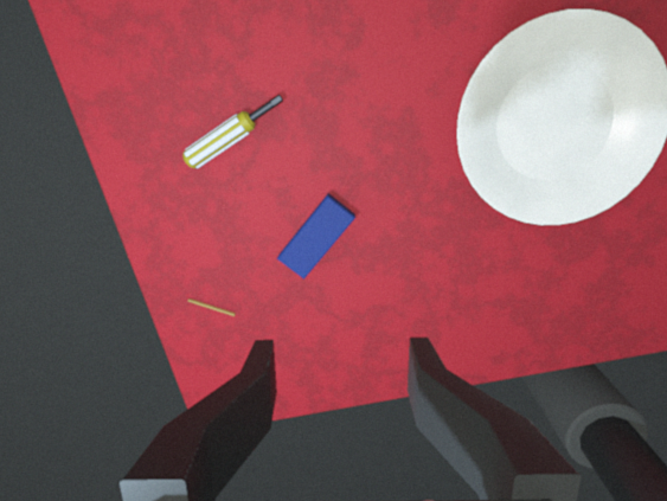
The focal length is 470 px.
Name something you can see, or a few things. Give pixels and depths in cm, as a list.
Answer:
- screwdriver (226, 135): 44.4 cm
- plate (564, 116): 44.5 cm
- block (316, 236): 47.3 cm

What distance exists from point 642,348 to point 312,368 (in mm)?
367

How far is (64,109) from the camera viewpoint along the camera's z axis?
1.113 metres

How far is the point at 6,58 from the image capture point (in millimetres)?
1082

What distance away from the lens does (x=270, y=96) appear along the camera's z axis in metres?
0.451

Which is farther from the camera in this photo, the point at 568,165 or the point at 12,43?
the point at 12,43

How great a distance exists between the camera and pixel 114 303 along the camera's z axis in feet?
4.163

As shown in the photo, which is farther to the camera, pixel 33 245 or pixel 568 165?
pixel 33 245

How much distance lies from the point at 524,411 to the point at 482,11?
120.0 cm

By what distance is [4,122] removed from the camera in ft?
3.699

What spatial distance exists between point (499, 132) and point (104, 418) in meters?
1.401

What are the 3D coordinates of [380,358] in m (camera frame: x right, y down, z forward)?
(0.054, 0.123, 0.536)

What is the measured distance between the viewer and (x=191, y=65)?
445 mm

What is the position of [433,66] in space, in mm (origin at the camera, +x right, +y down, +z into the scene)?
(93, -171, 439)

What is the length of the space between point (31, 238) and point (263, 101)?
1.061m

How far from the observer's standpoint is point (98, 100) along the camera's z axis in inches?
17.99

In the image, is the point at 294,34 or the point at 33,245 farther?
the point at 33,245

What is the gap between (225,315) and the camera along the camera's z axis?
52.5 centimetres
